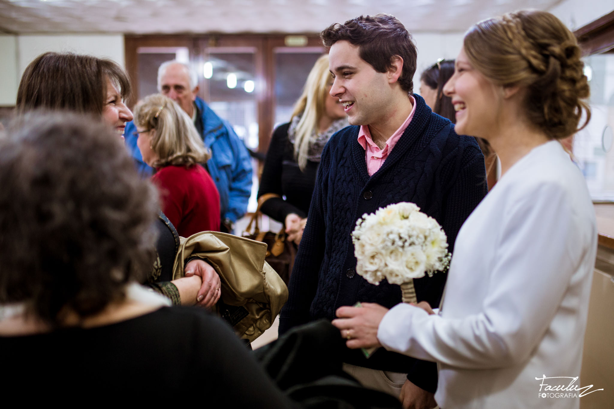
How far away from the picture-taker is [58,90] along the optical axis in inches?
52.4

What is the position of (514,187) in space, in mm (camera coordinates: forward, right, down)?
(972, 453, -38)

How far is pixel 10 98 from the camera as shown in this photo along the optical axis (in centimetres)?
712

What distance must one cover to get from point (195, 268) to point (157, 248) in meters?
0.16

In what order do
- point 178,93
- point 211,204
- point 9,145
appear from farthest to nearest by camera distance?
point 178,93
point 211,204
point 9,145

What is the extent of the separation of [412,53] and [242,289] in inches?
40.5

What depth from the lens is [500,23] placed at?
3.47ft

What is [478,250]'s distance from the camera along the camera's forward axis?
3.33ft

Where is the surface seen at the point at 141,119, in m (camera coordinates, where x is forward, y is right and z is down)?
(2.33, -0.87, -0.45)

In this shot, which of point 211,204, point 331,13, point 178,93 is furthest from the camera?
point 331,13

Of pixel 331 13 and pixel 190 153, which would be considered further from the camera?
pixel 331 13

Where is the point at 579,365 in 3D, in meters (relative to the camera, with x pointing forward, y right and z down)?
(1.06, 0.65, 0.38)

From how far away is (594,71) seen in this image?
436cm

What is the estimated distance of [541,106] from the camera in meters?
1.05

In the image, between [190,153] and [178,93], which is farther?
[178,93]

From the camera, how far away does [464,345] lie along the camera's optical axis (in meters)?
0.98

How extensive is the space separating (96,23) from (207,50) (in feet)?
5.30

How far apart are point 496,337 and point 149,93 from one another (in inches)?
292

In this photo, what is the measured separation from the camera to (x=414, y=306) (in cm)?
112

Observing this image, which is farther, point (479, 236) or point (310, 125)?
point (310, 125)

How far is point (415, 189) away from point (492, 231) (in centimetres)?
44

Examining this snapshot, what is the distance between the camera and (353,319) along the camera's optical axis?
1.15 m

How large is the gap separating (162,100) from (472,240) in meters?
1.89
